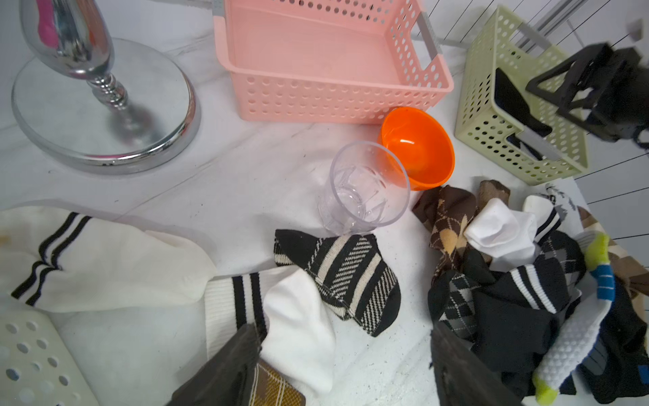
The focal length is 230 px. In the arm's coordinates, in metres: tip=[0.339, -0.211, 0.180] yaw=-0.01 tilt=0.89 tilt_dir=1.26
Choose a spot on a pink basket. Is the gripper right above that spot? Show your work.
Pink basket: at (316, 94)
Where the gripper would land: (289, 313)
Offset right in the picture: about 0.014 m
Offset up in the picture: about 0.219 m
Picture right, in the arm's axes = (cos(yaw), sin(yaw)) = (cos(-0.01), sin(-0.01)) = (1.000, -0.010)
Picture up, in the arm's axes = (-sin(yaw), cos(yaw)) = (0.010, 1.000)
Move = offset right * picture right + offset up * picture up = 0.014 * (1.000, -0.010) + 0.219 * (0.010, 1.000) = (0.016, 0.219) m
Target = tip + move = (0.339, -0.211) + (0.016, 0.219) = (0.355, 0.008) m
Length of the move = sqrt(0.016^2 + 0.219^2) = 0.220 m
Lined up (within 0.02 m)? 0.220 >= 0.02, so no
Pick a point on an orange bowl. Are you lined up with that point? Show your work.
Orange bowl: at (421, 151)
Where the gripper would land: (289, 313)
Offset right in the picture: about 0.182 m
Offset up in the picture: about 0.201 m
Picture right, in the arm's axes = (cos(yaw), sin(yaw)) = (cos(-0.01), sin(-0.01)) = (1.000, -0.010)
Picture up, in the arm's axes = (-sin(yaw), cos(yaw)) = (0.010, 1.000)
Move = offset right * picture right + offset up * picture up = 0.182 * (1.000, -0.010) + 0.201 * (0.010, 1.000) = (0.184, 0.199) m
Target = tip + move = (0.339, -0.211) + (0.184, 0.199) = (0.523, -0.012) m
Length of the move = sqrt(0.184^2 + 0.199^2) = 0.271 m
Lined up (within 0.02 m)? 0.271 >= 0.02, so no
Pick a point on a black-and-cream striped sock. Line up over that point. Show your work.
Black-and-cream striped sock: at (347, 274)
Where the gripper would land: (289, 313)
Offset right in the picture: about 0.061 m
Offset up in the picture: about 0.034 m
Picture right, in the arm's axes = (cos(yaw), sin(yaw)) = (cos(-0.01), sin(-0.01)) = (1.000, -0.010)
Picture up, in the arm's axes = (-sin(yaw), cos(yaw)) = (0.010, 1.000)
Move = offset right * picture right + offset up * picture up = 0.061 * (1.000, -0.010) + 0.034 * (0.010, 1.000) = (0.061, 0.033) m
Target = tip + move = (0.339, -0.211) + (0.061, 0.033) = (0.400, -0.178) m
Length of the move = sqrt(0.061^2 + 0.033^2) = 0.069 m
Lined up before the move (within 0.02 m)? 0.069 >= 0.02, so no
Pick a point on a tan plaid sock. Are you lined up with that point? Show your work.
Tan plaid sock: at (273, 390)
Where the gripper would land: (289, 313)
Offset right in the picture: about -0.009 m
Offset up in the picture: about -0.052 m
Picture right, in the arm's axes = (cos(yaw), sin(yaw)) = (cos(-0.01), sin(-0.01)) = (1.000, -0.010)
Picture up, in the arm's axes = (-sin(yaw), cos(yaw)) = (0.010, 1.000)
Move = offset right * picture right + offset up * picture up = -0.009 * (1.000, -0.010) + (-0.052) * (0.010, 1.000) = (-0.010, -0.052) m
Target = tip + move = (0.339, -0.211) + (-0.010, -0.052) = (0.329, -0.263) m
Length of the move = sqrt((-0.010)^2 + (-0.052)^2) = 0.053 m
Lined up (within 0.02 m)? 0.053 >= 0.02, so no
